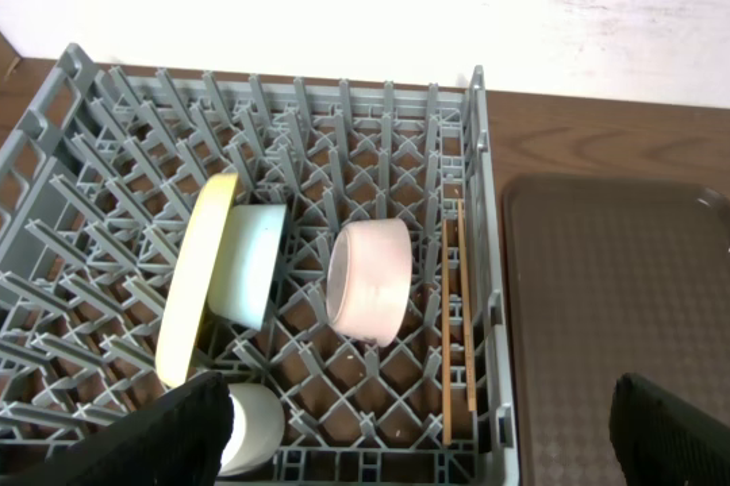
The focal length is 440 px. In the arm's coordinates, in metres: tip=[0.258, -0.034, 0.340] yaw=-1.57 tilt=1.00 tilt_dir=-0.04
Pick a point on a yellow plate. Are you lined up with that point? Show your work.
Yellow plate: at (200, 245)
Spot straight below the gripper: (385, 477)
Error right in the picture ≈ -0.133 m
Error up in the picture ≈ 0.127 m
Picture right, in the arm's axes = (cos(yaw), sin(yaw)) = (cos(-1.57), sin(-1.57)) = (0.001, -1.000)
Picture up, in the arm's axes = (-sin(yaw), cos(yaw)) = (1.000, 0.001)
Move = error right × picture right + error up × picture up = -0.133 × (0.001, -1.000) + 0.127 × (1.000, 0.001) = (0.127, 0.133) m
Target = tip + move = (0.258, -0.034) + (0.127, 0.133) = (0.385, 0.099) m
Length of the move = √(0.127² + 0.133²) = 0.184 m
Lined up (within 0.02 m)? 0.184 ≥ 0.02, so no
